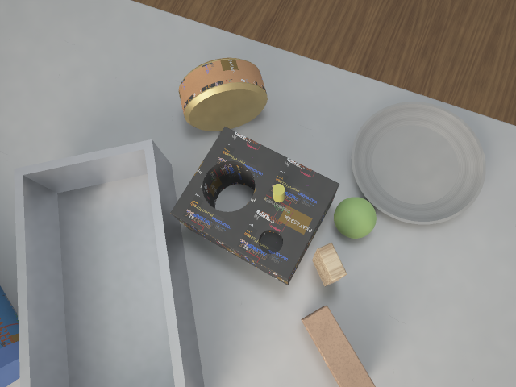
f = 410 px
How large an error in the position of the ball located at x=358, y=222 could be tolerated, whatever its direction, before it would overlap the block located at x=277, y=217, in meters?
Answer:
0.006 meters
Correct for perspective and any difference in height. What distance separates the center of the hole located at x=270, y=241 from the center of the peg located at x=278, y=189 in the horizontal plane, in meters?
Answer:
0.039 meters
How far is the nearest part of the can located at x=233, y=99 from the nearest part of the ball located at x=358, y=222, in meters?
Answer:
0.123 meters
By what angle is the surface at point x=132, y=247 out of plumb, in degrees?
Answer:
90 degrees
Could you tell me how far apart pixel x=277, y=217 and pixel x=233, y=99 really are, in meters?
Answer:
0.123 meters
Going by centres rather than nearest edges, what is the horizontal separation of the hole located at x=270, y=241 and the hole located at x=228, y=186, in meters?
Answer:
0.061 meters
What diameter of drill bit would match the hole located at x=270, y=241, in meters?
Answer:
0.021 meters
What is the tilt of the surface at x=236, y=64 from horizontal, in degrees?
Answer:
28 degrees
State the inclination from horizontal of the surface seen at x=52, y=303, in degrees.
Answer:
90 degrees
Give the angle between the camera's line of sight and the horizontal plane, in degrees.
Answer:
73 degrees
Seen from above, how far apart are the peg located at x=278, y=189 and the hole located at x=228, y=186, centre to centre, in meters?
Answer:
0.045 meters
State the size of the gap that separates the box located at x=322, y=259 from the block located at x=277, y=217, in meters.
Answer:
0.009 meters
